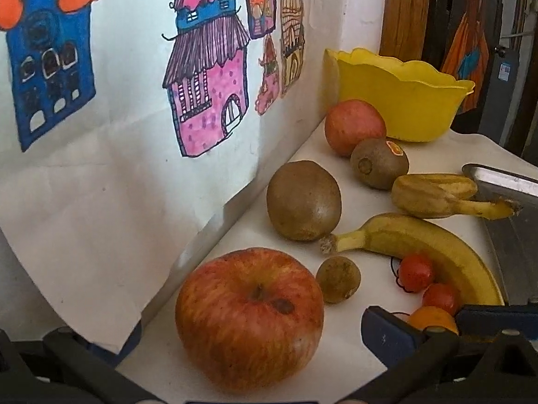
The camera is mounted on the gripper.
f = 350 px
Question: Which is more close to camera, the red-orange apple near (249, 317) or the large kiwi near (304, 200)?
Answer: the red-orange apple

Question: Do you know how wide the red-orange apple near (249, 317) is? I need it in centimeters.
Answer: 6.4 centimeters

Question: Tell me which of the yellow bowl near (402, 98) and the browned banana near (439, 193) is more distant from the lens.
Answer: the yellow bowl

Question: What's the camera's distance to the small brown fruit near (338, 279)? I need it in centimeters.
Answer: 19.6 centimeters

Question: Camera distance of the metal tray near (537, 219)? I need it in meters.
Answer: 0.300 meters

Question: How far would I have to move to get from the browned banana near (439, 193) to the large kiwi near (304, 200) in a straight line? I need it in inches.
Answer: 3.8 inches

